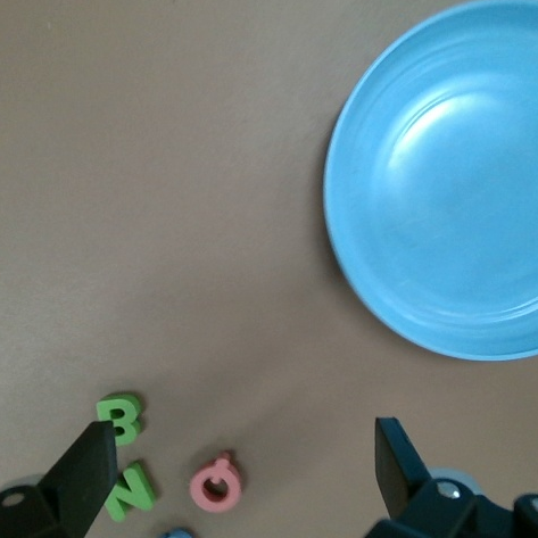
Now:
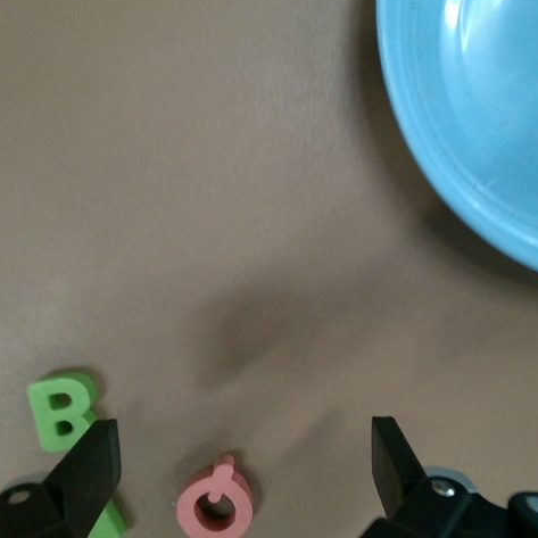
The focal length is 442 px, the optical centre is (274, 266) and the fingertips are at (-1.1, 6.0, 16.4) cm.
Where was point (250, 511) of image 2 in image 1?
[239, 490]
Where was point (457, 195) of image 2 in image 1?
[372, 293]
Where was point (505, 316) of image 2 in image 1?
[409, 368]
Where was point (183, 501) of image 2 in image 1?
[195, 482]
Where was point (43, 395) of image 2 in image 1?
[106, 409]
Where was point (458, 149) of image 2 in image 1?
[378, 262]
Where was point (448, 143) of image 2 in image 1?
[371, 259]
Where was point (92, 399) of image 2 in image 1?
[137, 413]
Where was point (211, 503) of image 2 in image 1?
[213, 484]
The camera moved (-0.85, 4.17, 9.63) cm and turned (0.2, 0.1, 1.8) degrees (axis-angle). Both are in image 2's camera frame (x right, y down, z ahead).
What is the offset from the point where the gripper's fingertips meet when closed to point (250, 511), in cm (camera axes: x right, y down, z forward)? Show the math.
Match in image 1: (239, 490)
Lens distortion: small
Corrected for the turn = (239, 490) rotated by (-0.2, -0.1, -1.8) degrees = (245, 493)
Shift in y = 493 - 511 = -18 px
Pixels from centre = 493 - 266 = 227 px
Depth = (focal length * move down - pixels from centre * move ahead) / shift = (442 * 4.17 - 227 * 9.63) / (-18) = (1843.14 - 2186.01) / (-18) = -342.87 / (-18) = 19.0 cm
Right of the camera = (x - centre x) * depth / focal length = (250 - 274) * 19.0 / 442 = -1.0 cm
Down from the camera = (y - centre y) * depth / focal length = (511 - 266) * 19.0 / 442 = 10.5 cm
From the fingertips = (right, down, depth) - fingertips = (-1.0, 10.5, 19.0) - (-1.1, 6.0, 16.4) = (0.1, 4.5, 2.6) cm
Between the fingers? no
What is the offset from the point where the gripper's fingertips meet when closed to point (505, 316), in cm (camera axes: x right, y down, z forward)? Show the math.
Match in image 1: (409, 368)
Lens distortion: small
Corrected for the turn = (409, 368) rotated by (-0.2, -0.1, -1.8) degrees = (411, 365)
Shift in x = 411 - 505 = -94 px
Pixels from centre = 411 - 274 = 137 px
Depth = (focal length * move right - pixels from centre * move ahead) / shift = (442 * (-0.85) - 137 * 9.63) / (-94) = (-375.7 - 1319.31) / (-94) = -1695.01 / (-94) = 18.0 cm
Right of the camera = (x - centre x) * depth / focal length = (505 - 274) * 18.0 / 442 = 9.4 cm
Down from the camera = (y - centre y) * depth / focal length = (316 - 266) * 18.0 / 442 = 2.0 cm
From the fingertips = (right, down, depth) - fingertips = (9.4, 2.0, 18.0) - (-1.1, 6.0, 16.4) = (10.5, -4.0, 1.6) cm
Between the fingers? no
